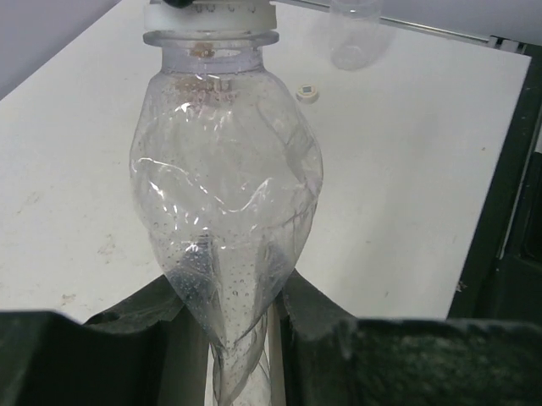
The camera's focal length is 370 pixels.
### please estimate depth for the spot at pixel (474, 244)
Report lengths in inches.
The spot at pixel (474, 244) sits about 15.3 inches away.

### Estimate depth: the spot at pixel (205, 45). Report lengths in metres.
About 0.077 metres.

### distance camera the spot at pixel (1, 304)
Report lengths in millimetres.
That's 385 millimetres.

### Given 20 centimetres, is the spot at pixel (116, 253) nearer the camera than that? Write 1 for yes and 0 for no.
0

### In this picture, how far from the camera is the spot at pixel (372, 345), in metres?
That's 0.033 metres.

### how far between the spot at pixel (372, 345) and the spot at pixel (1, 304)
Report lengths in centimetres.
My estimate is 47.7 centimetres.

